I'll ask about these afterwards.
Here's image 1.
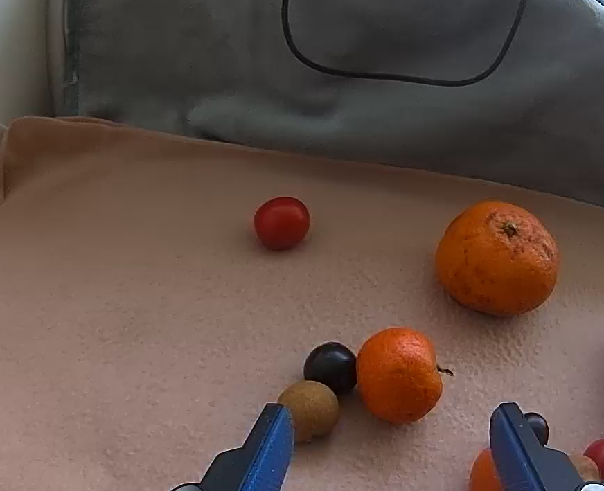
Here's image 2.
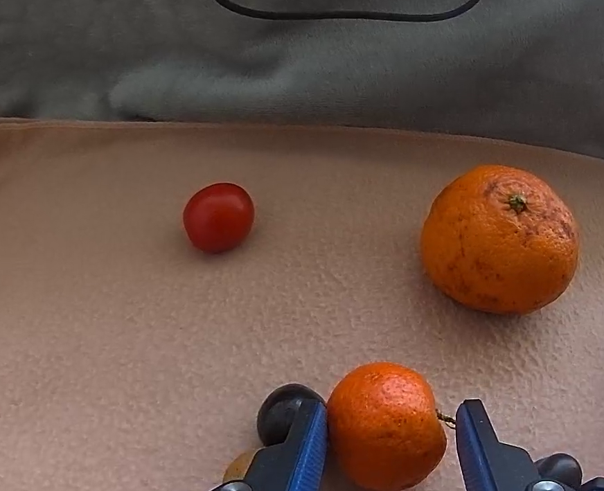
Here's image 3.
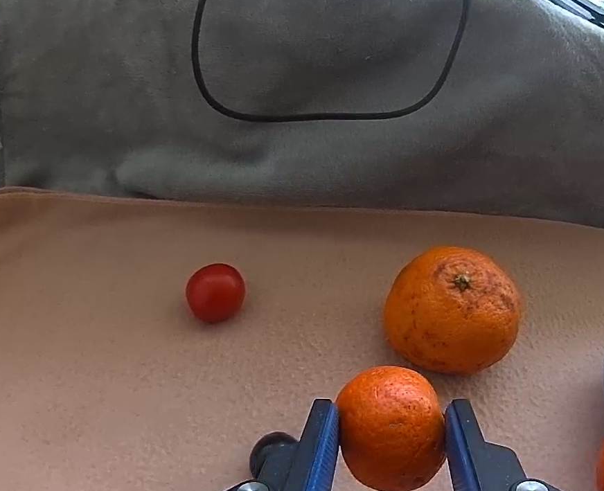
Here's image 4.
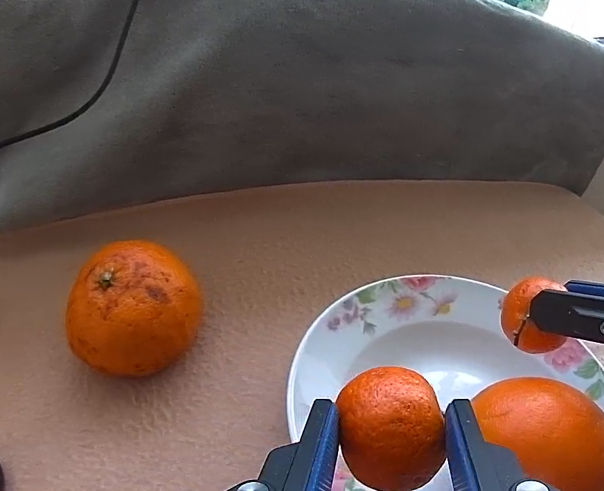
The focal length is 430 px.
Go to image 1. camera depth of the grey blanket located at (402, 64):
27 cm
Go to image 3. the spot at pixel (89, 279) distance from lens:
25 cm
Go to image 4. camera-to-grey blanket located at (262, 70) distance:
26 cm
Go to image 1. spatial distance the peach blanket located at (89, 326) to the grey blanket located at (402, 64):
25 cm
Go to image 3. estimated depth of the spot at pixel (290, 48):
24 cm
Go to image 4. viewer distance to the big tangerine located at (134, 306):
18 cm
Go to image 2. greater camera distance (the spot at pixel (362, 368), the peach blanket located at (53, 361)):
the peach blanket located at (53, 361)
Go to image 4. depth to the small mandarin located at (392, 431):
11 cm
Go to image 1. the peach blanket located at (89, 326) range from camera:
20 cm
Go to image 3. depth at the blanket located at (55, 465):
15 cm
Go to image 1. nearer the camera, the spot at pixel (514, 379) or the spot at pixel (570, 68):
the spot at pixel (514, 379)
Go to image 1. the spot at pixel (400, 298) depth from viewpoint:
23 cm
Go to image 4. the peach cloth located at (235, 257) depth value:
28 cm
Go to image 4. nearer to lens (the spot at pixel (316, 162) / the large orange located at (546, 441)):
the large orange located at (546, 441)
